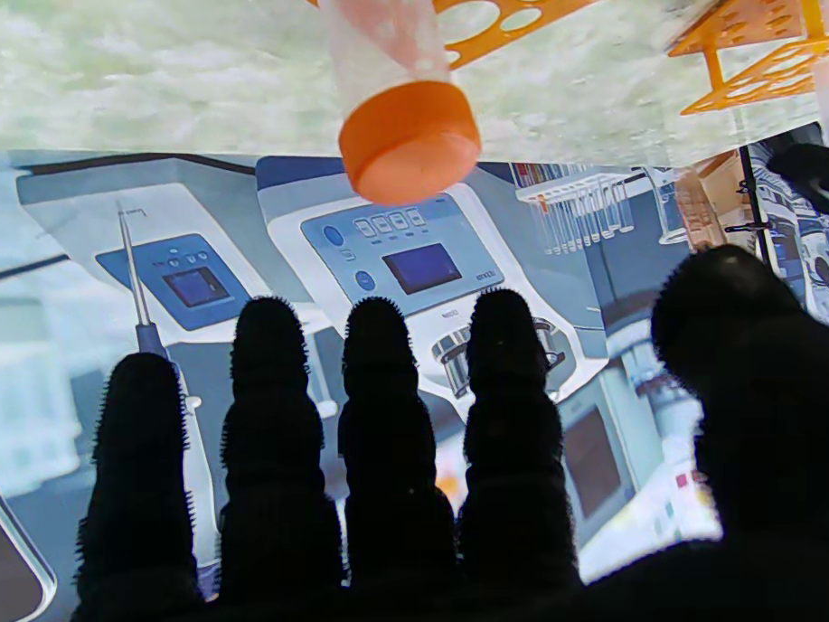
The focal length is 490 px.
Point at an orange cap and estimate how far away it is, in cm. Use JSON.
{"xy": [410, 138], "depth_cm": 11.2}
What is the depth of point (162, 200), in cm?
51.1
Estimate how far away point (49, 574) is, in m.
0.402
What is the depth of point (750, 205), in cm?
139.5
